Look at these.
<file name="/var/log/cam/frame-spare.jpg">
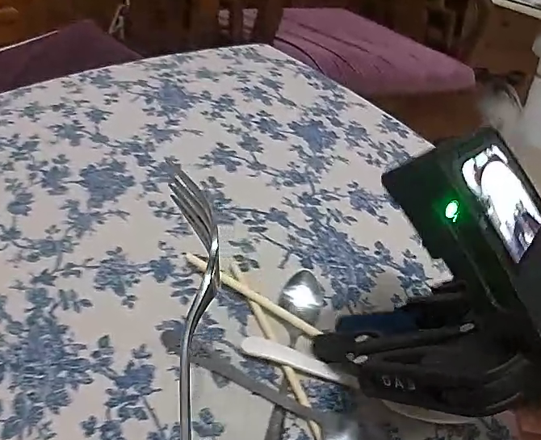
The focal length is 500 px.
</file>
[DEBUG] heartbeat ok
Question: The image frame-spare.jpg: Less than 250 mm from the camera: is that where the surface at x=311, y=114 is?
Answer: no

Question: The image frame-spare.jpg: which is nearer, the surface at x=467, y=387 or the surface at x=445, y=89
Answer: The surface at x=467, y=387 is closest.

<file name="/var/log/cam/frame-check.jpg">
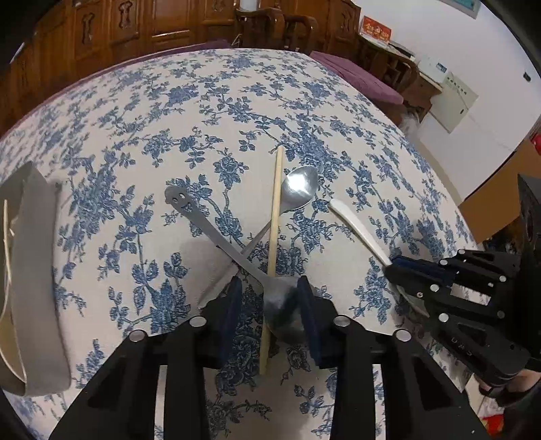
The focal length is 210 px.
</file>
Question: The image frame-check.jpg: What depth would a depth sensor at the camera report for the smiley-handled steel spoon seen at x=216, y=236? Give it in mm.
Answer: The depth is 148 mm.

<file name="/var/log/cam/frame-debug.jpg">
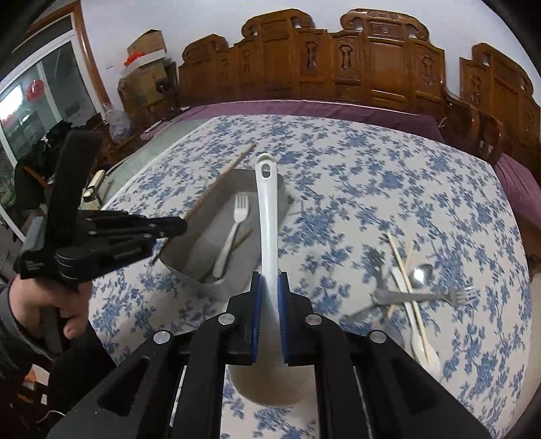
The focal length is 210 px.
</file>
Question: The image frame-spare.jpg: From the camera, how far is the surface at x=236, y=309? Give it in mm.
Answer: That's 328 mm.

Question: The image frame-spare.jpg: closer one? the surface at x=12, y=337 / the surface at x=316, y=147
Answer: the surface at x=12, y=337

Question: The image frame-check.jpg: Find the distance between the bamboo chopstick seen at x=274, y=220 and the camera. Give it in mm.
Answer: The bamboo chopstick seen at x=274, y=220 sits about 162 mm away.

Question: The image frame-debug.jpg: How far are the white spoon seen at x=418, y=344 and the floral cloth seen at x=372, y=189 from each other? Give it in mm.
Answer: Around 273 mm.

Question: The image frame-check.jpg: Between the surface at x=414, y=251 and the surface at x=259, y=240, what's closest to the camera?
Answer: the surface at x=259, y=240

